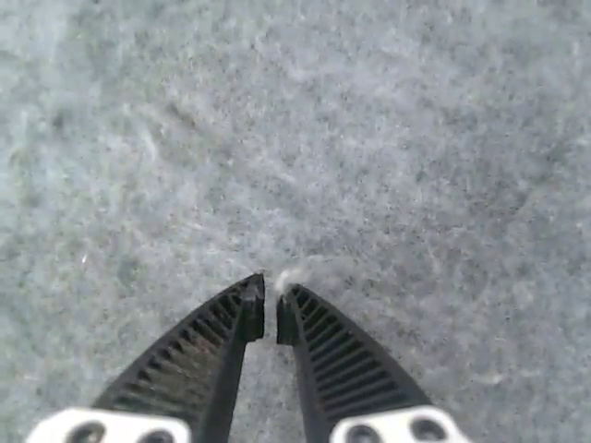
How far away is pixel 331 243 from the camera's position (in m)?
0.133

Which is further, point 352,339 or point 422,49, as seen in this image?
point 422,49

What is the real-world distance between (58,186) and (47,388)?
2.46 inches

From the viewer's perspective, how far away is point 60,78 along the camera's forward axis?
0.135m

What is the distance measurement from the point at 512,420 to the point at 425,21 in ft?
0.440

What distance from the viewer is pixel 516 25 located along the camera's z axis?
0.144 meters

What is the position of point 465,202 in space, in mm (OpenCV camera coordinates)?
(54, -6, 138)

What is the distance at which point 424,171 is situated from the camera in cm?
13.8

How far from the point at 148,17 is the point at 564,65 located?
14.2 centimetres

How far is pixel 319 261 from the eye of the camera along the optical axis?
132 mm

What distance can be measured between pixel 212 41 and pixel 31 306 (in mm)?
102

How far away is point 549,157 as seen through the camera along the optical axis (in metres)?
0.141

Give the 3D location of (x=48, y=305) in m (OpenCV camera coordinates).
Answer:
(-0.079, 0.026, 0.129)

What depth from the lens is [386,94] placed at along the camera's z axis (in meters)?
0.140

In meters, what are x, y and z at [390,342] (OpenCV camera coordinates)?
(0.028, 0.039, 0.133)

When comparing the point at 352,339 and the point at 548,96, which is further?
the point at 548,96

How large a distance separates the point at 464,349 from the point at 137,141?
0.124 metres

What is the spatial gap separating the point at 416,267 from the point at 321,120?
2.25 inches

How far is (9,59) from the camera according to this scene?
5.25 inches

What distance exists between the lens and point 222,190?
13.4 centimetres
